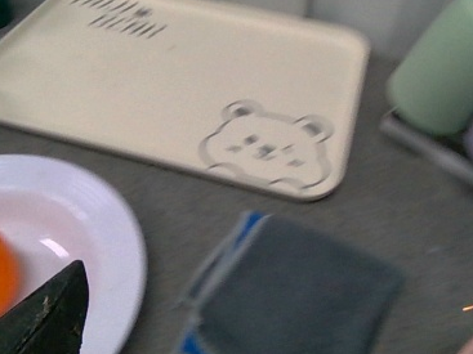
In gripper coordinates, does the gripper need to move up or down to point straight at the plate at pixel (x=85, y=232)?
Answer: down
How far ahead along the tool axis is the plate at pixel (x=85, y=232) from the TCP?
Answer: 22.8 centimetres
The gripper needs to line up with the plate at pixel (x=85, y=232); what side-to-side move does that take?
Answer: left: 12.9 centimetres
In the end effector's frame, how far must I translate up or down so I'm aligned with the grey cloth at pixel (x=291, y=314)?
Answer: down: 19.4 centimetres
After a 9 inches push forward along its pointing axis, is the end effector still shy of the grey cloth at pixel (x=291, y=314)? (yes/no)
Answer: no
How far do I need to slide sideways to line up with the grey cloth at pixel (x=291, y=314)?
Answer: right: 2.2 centimetres
